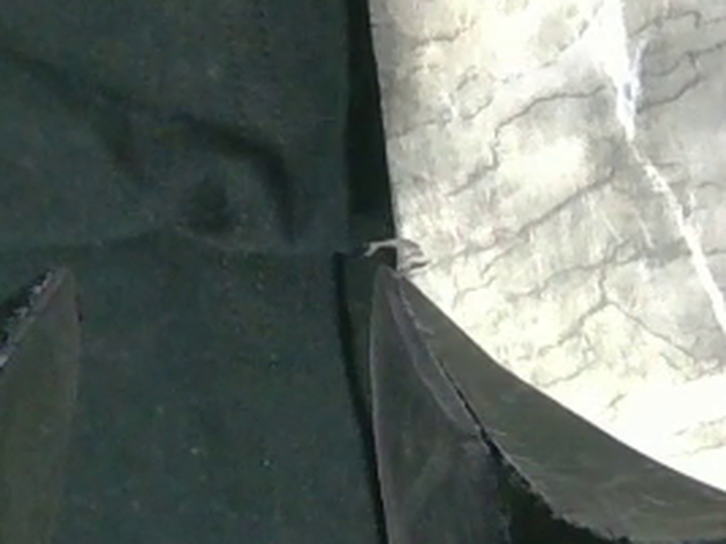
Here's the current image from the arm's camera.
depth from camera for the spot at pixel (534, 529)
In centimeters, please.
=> Looks like 6.8 cm.
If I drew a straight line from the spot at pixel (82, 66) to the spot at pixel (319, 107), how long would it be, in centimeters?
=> ~4.2 cm
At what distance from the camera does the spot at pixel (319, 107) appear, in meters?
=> About 0.176 m.
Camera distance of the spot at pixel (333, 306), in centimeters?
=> The depth is 19.6 cm.
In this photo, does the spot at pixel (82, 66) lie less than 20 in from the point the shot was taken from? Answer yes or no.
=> Yes.
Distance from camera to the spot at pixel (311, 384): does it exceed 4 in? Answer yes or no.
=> Yes.
